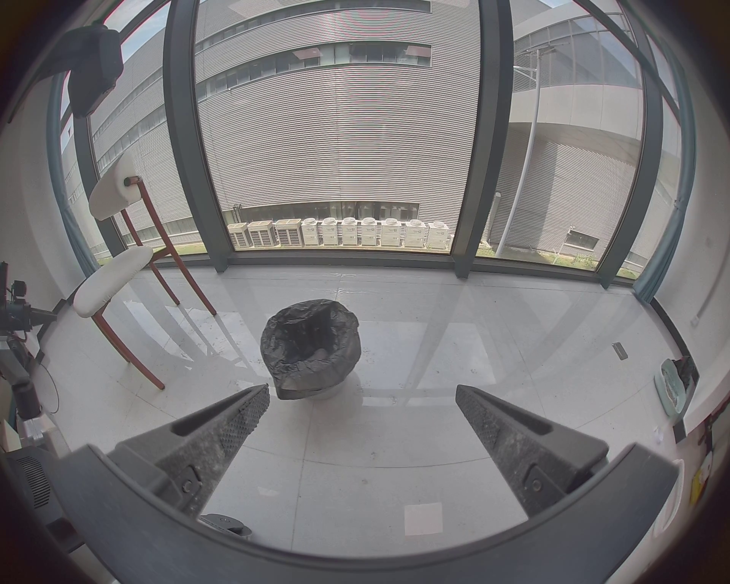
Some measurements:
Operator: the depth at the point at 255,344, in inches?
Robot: 28.0
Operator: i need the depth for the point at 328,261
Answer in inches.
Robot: 43.1
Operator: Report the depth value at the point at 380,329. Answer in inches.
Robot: 30.5
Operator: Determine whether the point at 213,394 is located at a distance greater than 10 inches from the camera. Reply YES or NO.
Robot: YES
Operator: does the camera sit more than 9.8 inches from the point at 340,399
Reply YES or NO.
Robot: YES
